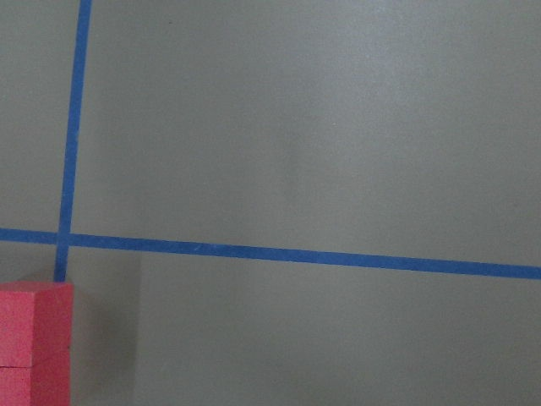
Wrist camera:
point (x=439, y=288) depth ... 30.9 centimeters
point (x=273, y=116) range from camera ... 32.1 centimeters
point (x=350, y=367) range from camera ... 30.7 centimeters
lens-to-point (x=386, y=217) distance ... 31.4 centimeters
